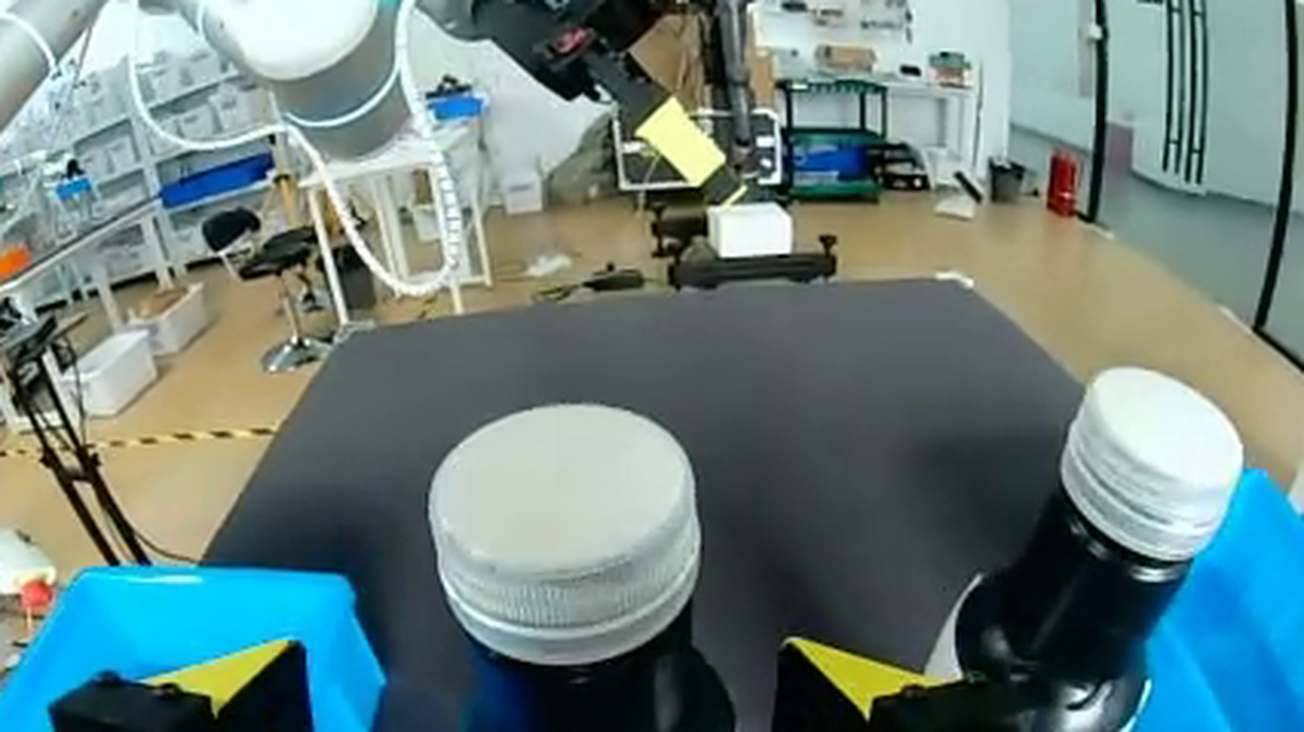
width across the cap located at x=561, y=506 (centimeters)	3
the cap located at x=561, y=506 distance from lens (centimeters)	9
